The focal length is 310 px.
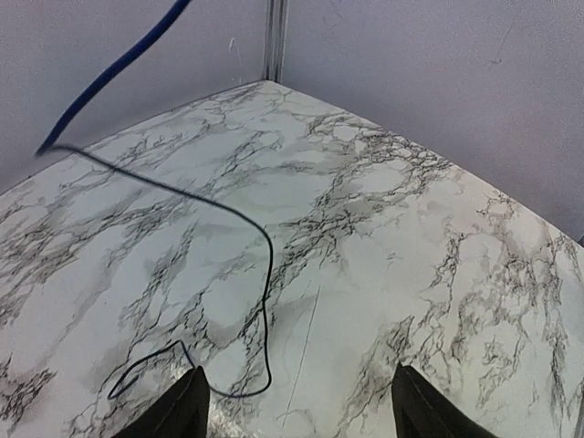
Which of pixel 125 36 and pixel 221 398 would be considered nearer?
pixel 221 398

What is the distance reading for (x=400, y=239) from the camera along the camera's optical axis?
0.313 m

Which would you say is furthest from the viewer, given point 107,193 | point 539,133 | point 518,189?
point 518,189

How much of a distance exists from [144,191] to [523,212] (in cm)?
52.0

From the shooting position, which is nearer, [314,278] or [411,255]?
[314,278]

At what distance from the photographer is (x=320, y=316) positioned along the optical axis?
0.244 meters

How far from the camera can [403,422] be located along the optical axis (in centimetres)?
8.1

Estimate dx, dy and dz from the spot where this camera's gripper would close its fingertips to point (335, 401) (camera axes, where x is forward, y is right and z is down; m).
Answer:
(0.102, 0.026, 0.072)

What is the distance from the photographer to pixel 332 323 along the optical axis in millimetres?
240

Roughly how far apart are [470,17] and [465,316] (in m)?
0.425

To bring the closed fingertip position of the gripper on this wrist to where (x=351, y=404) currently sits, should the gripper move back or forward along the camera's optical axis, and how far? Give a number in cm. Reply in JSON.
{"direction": "forward", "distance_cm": 10.0}

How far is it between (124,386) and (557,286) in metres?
0.459

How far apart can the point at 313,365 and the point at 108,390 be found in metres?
0.158

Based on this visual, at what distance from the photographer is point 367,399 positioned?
0.196 meters

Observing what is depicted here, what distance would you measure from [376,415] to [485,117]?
45.8cm

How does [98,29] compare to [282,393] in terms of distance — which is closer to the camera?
[282,393]

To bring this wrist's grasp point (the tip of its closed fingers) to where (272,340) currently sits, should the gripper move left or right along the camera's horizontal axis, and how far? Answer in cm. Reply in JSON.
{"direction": "left", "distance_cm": 2.0}

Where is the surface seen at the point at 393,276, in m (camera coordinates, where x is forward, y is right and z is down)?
(0.279, 0.090, 0.048)

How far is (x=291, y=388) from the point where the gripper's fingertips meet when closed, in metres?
0.124

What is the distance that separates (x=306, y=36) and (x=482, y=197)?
0.463 metres

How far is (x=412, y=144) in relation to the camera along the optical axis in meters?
0.469

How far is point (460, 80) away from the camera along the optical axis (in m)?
0.413

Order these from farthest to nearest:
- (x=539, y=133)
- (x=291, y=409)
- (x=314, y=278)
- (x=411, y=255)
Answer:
(x=539, y=133), (x=411, y=255), (x=314, y=278), (x=291, y=409)

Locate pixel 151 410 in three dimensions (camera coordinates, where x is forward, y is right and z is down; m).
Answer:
(0.064, -0.038, 0.048)

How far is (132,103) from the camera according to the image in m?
0.452

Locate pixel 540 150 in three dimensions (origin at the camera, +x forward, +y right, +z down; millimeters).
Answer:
(374, 385, -119)

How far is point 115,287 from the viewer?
0.240 metres
